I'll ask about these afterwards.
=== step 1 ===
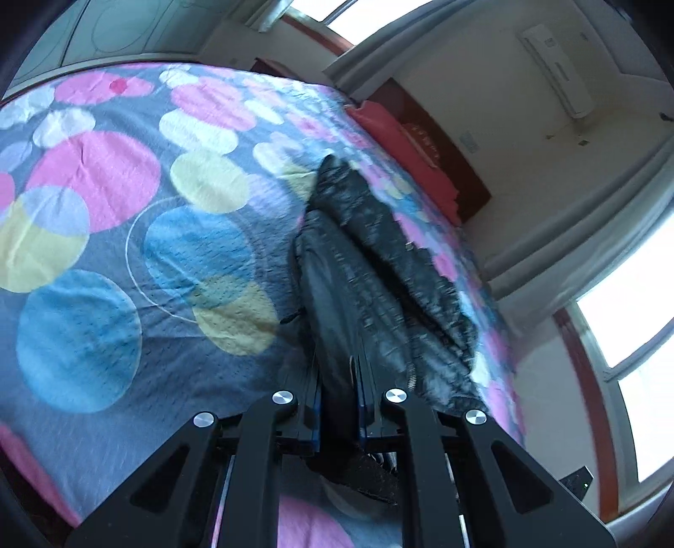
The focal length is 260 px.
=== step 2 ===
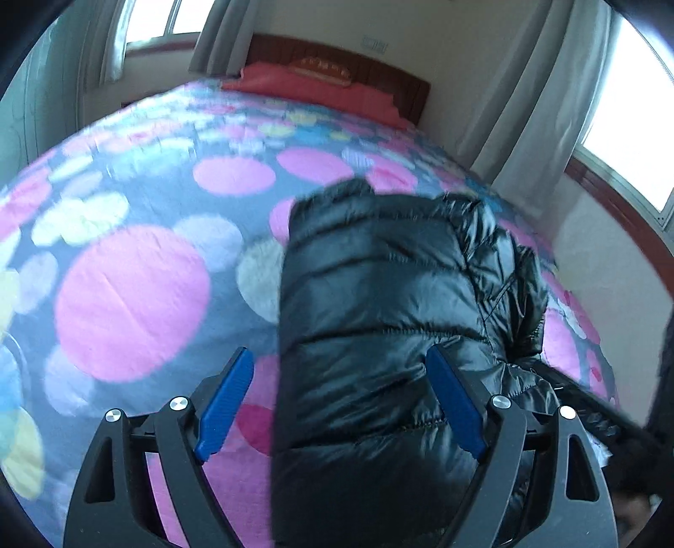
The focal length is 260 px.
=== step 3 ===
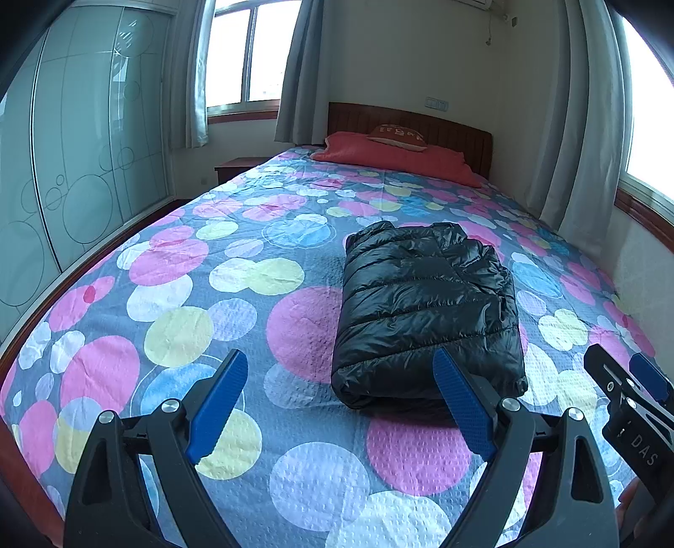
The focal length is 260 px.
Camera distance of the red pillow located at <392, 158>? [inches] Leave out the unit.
50.7
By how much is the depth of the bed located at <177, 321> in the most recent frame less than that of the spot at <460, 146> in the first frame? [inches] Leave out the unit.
51.5
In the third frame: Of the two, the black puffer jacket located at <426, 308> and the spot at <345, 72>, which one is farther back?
spot at <345, 72>
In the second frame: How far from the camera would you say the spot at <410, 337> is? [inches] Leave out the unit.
5.1
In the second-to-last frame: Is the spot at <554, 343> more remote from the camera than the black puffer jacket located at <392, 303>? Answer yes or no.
Yes
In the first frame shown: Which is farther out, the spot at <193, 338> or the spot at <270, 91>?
spot at <270, 91>
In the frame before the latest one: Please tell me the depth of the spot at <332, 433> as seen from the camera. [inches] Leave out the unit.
3.9
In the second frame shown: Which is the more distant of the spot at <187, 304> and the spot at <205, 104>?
spot at <205, 104>
